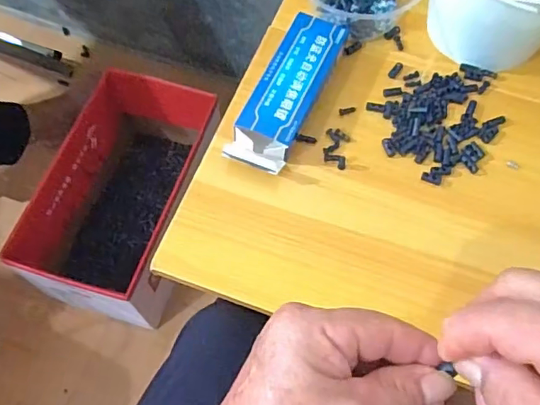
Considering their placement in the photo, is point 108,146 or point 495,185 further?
point 108,146

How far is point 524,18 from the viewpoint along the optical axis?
0.464 m

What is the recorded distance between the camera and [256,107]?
1.607ft

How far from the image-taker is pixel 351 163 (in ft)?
1.640

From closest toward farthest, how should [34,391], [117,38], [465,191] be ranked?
1. [465,191]
2. [34,391]
3. [117,38]

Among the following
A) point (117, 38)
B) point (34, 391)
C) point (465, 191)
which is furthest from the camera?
point (117, 38)

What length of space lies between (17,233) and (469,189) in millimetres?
661

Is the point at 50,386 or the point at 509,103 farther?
the point at 50,386

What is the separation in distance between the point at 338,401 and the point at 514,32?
419mm

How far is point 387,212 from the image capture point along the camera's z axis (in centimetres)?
47.8

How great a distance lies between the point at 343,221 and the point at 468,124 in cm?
16.0

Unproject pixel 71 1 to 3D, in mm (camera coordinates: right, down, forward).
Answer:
(-449, -456, 1207)

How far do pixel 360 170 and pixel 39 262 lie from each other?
0.600 meters

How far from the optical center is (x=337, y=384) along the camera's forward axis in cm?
21.2

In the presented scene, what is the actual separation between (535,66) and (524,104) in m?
0.053

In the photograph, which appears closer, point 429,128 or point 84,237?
point 429,128

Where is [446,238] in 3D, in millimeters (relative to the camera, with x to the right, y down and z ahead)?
(156, 32, 464)

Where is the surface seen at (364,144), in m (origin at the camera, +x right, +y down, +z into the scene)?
(0.091, -0.056, 0.506)

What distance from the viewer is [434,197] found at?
0.482m

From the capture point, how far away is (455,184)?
487 millimetres

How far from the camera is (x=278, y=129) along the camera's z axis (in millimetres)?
482

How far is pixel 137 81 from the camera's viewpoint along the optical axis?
96.0 centimetres

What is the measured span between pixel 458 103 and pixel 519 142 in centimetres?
6.8
